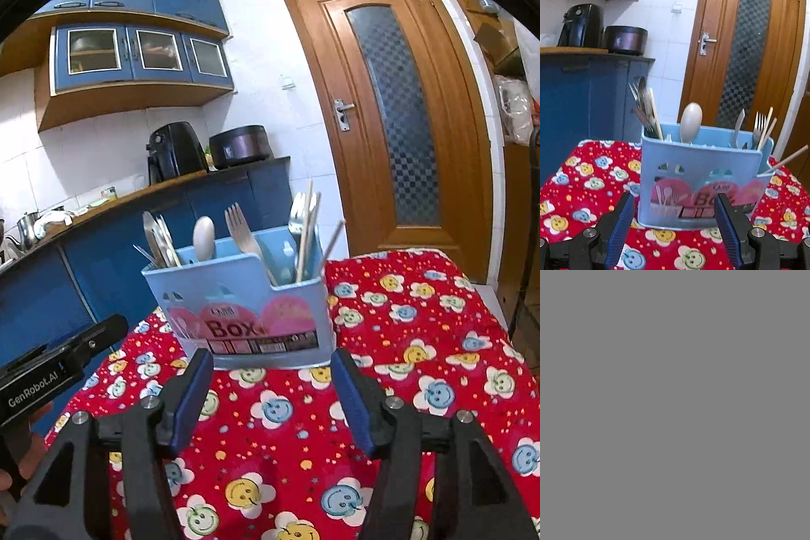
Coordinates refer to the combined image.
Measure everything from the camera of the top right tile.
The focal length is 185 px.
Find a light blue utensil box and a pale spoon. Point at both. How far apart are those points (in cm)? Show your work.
Light blue utensil box: pixel (704, 177), depth ≈ 21.5 cm
Pale spoon: pixel (690, 122), depth ≈ 24.3 cm
Gap in the image plane ≈ 7.0 cm
Depth gap = 24.3 - 21.5 = 2.8 cm
Distance = √(gap in the image plane² + depth gap²) = √(7.0² + 2.8²) = 7.5 cm
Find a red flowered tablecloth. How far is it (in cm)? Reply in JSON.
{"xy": [584, 194], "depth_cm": 28.3}
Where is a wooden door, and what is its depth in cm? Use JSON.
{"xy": [742, 49], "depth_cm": 116.9}
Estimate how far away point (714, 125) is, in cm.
144.7
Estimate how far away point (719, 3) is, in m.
1.032
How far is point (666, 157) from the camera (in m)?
0.202
